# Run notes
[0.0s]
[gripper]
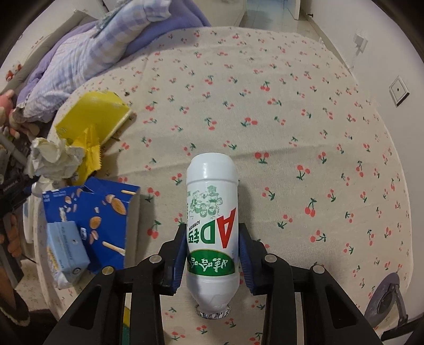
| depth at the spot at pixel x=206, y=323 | 119 mm |
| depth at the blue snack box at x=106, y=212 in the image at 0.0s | 127 mm |
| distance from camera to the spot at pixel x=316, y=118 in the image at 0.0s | 156 mm |
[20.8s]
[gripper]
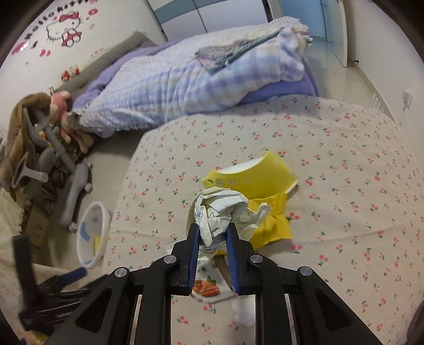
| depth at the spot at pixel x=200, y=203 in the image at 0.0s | 99 mm |
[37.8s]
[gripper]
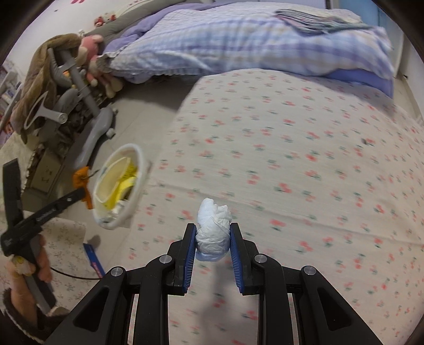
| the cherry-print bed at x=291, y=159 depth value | 199 mm |
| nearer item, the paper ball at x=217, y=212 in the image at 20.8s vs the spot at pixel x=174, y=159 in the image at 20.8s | the paper ball at x=217, y=212 in the image at 20.8s |
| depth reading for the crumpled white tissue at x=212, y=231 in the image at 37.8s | 109 mm |
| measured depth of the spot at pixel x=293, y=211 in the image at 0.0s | 137 mm |
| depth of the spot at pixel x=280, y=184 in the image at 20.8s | 202 mm |
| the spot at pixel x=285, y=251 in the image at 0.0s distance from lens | 129 mm |
